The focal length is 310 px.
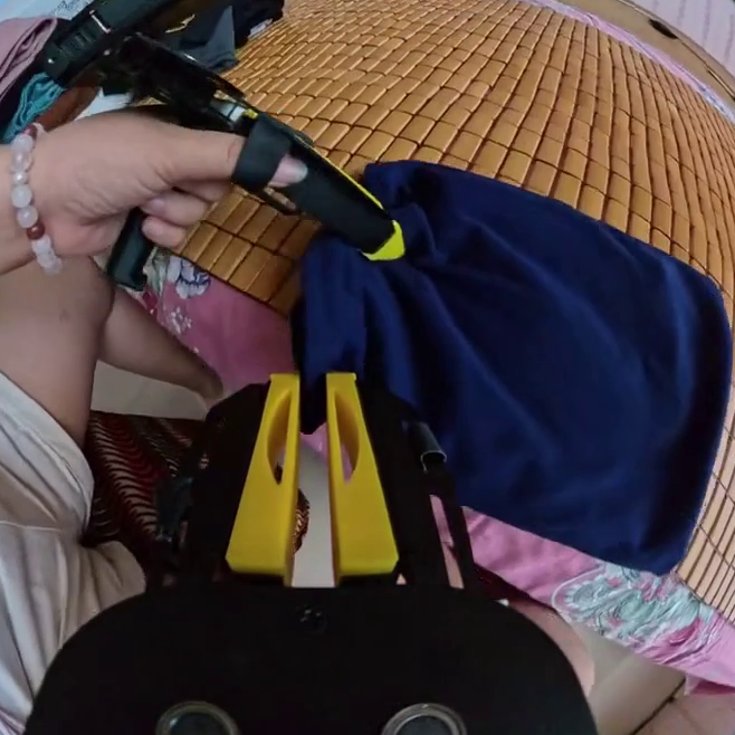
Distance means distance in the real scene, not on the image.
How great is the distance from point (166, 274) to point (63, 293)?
0.21m

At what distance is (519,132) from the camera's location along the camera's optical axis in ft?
0.82

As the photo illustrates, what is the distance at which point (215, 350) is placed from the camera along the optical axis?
0.28 metres

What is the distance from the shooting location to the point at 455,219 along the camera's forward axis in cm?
19.8

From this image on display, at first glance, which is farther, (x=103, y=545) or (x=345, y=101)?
(x=345, y=101)

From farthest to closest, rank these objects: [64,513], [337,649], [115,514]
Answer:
[115,514] > [64,513] > [337,649]

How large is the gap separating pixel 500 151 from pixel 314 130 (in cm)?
19.2

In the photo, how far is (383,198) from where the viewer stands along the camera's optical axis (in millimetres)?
212

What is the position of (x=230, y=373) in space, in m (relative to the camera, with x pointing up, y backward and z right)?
(-0.005, -0.274, -0.128)

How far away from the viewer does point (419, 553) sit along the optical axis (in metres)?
0.06

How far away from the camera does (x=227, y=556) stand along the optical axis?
0.05 m

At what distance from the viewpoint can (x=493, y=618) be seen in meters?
0.04

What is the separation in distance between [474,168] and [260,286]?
0.22 m

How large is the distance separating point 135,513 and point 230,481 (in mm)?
367

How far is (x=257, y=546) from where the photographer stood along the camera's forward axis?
2.26 inches

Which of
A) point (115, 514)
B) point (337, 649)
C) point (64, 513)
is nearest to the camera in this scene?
point (337, 649)

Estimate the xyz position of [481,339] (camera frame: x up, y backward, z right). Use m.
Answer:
(0.018, -0.189, 0.071)

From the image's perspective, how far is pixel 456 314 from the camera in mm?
194

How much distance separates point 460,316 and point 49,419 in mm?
411

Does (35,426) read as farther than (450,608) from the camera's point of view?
Yes

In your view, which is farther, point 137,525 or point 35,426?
point 137,525

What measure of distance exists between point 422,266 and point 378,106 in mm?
230

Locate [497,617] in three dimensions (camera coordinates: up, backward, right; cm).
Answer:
(-4.5, -4.5, 2.6)
